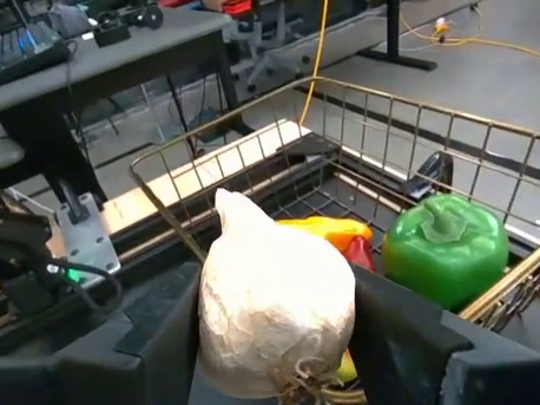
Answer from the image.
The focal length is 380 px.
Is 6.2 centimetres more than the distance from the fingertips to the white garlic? Yep
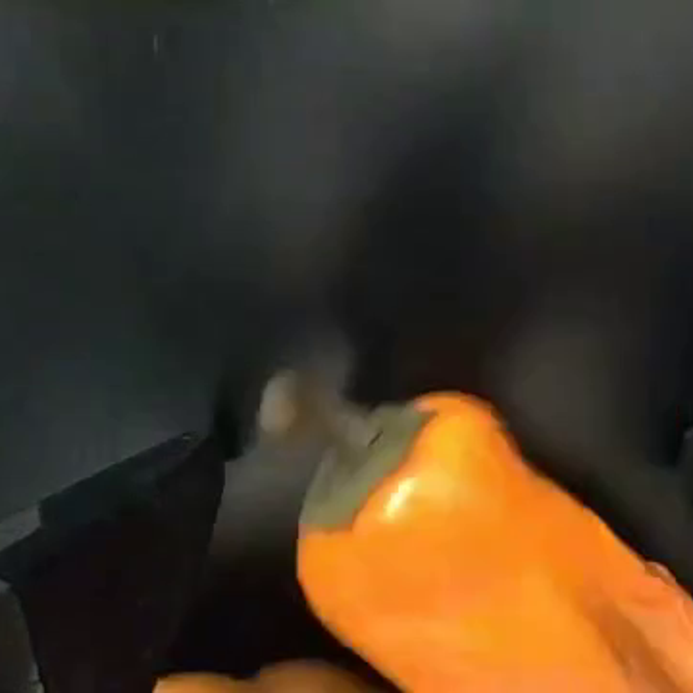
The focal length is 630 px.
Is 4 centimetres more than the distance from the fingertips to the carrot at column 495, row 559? Yep
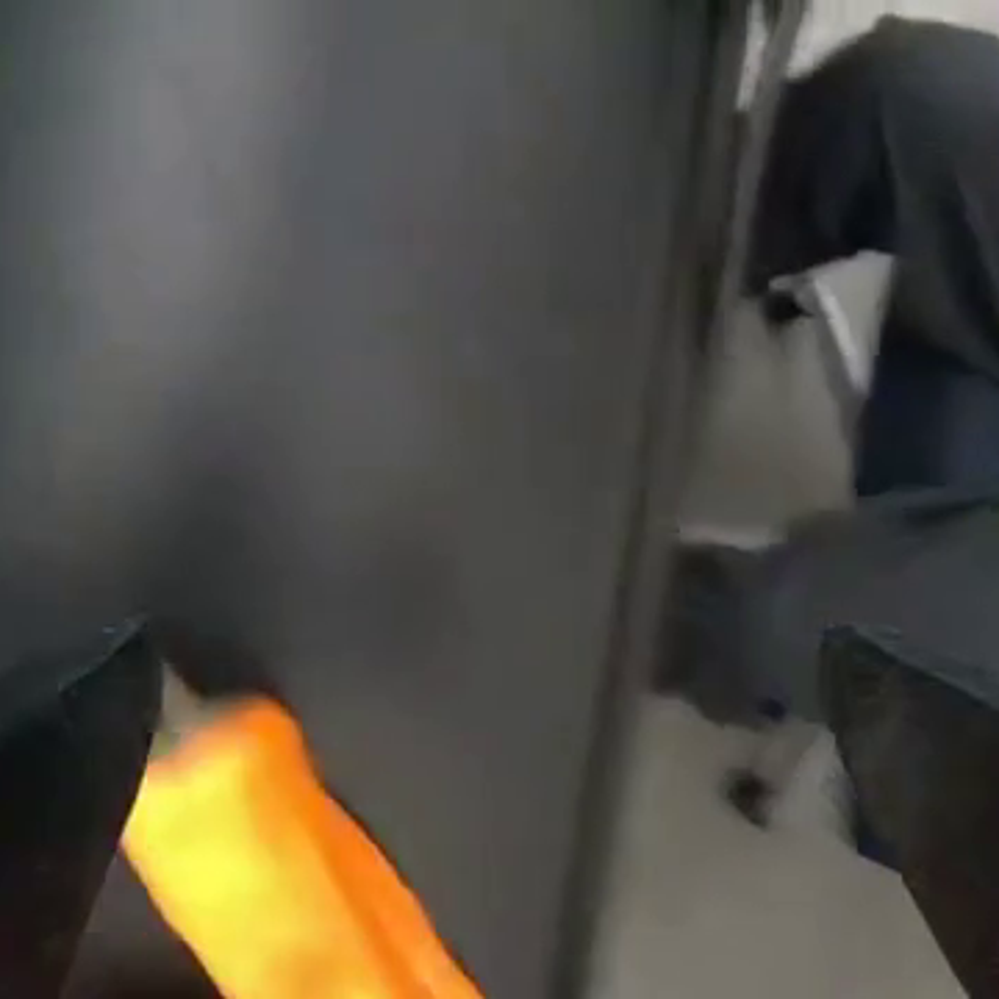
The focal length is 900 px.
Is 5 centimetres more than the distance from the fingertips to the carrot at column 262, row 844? Nope
